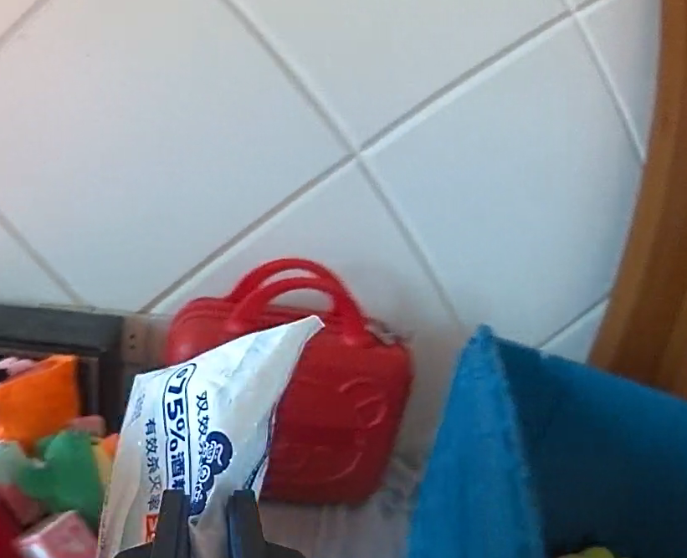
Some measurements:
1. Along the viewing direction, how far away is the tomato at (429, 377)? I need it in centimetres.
I can't tell, because I don't see any tomato.
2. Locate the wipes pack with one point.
(202, 436)
